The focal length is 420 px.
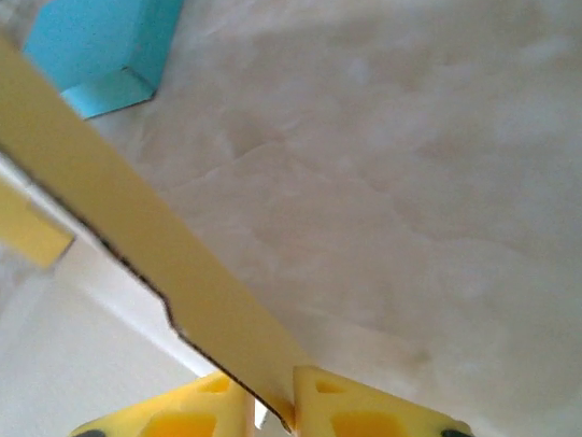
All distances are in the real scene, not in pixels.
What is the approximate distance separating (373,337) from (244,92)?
16.4cm

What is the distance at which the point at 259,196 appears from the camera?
22.0 centimetres

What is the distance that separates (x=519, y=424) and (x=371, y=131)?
12.8cm

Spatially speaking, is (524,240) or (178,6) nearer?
(524,240)

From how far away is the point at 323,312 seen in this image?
0.18 metres

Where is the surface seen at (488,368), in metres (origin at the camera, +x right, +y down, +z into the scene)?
(0.066, 0.050, 0.141)

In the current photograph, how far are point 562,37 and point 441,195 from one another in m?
0.08

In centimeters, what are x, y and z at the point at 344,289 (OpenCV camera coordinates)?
(2.2, 2.9, 17.8)

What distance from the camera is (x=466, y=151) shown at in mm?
172

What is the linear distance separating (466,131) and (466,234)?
0.144 ft

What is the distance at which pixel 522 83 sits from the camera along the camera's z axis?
0.17 metres

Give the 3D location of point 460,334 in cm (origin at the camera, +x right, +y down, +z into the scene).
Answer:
(5.9, 4.1, 14.9)

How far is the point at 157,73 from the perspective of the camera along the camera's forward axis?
1.002ft

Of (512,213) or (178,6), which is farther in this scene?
(178,6)

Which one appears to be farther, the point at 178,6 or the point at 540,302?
the point at 178,6

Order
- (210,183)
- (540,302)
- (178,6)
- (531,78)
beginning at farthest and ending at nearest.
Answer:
(178,6) > (210,183) > (531,78) > (540,302)

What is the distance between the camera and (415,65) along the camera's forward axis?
0.20 meters

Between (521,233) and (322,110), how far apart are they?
0.11m

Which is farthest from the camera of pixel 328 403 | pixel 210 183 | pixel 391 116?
pixel 210 183

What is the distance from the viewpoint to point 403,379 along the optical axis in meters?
0.15

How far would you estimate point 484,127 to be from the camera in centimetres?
17.2

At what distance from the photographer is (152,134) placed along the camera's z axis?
0.29m

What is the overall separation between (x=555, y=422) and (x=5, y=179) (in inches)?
11.81
